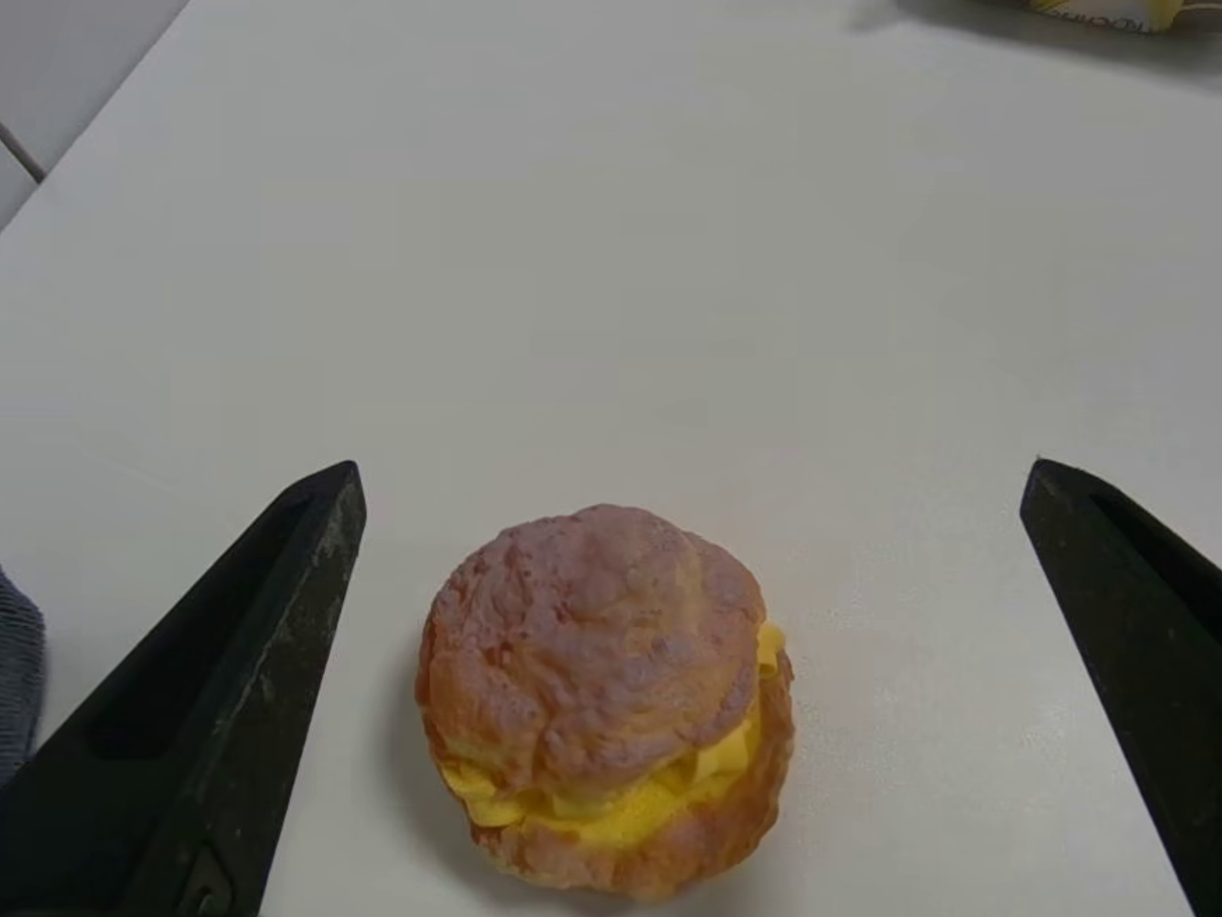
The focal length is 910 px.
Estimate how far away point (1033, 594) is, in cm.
21.3
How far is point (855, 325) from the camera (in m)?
0.249
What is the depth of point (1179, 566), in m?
0.098
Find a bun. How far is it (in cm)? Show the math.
Position in the image: (602, 697)
Edge pixels: (581, 886), (630, 508)
Apparent size = sqrt((630 - 581)**2 + (886 - 508)**2) = 381 px
True size ~ 7.0 cm
Distance = focal length * true size / apparent size = 910 * 7.0 / 381 = 16.7 cm
